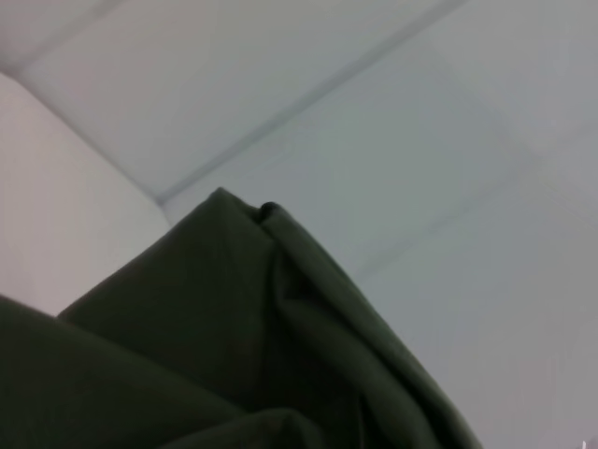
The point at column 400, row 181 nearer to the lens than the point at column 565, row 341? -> No
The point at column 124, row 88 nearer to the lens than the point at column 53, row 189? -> No
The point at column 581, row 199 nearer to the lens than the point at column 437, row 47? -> Yes
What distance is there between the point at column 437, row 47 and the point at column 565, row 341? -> Around 54.3 centimetres, point to point.
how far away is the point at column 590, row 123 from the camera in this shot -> Roughly 84.8 centimetres from the viewpoint.
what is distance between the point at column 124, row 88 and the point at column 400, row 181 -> My estimate is 46.7 centimetres.
